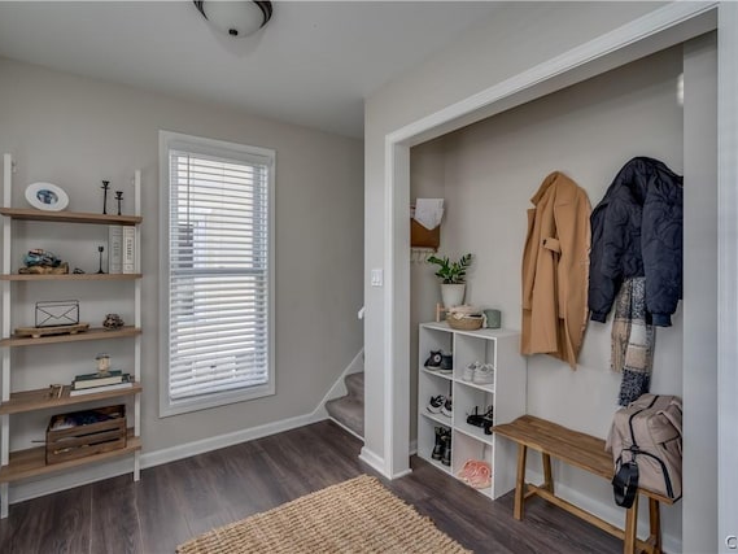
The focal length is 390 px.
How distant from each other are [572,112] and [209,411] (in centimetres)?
328

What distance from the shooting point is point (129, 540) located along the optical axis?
1.97 m

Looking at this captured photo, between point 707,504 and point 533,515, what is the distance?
38.0 inches

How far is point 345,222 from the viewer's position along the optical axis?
3.76m

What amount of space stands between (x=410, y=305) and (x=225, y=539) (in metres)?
1.78

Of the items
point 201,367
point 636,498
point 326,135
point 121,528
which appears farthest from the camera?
point 326,135

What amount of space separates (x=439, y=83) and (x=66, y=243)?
2.54m

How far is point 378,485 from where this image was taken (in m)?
2.48

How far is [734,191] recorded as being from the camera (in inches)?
48.1

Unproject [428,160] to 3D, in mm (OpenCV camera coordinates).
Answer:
(456, -900, 2976)

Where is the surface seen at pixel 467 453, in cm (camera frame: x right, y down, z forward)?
(68, 122, 267)

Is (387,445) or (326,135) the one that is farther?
(326,135)

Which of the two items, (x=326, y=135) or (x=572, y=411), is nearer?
(x=572, y=411)

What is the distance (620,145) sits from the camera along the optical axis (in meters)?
2.09

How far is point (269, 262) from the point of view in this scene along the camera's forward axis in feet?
10.8

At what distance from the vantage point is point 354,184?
3806 millimetres

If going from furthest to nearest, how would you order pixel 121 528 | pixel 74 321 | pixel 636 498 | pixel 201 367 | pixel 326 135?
1. pixel 326 135
2. pixel 201 367
3. pixel 74 321
4. pixel 121 528
5. pixel 636 498

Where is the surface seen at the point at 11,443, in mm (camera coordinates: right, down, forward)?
(-2185, 1011, 2305)

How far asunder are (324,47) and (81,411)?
2747mm

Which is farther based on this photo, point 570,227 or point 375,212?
point 375,212

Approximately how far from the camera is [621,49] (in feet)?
4.89

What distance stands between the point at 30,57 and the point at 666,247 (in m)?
3.61

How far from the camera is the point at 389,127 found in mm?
2647
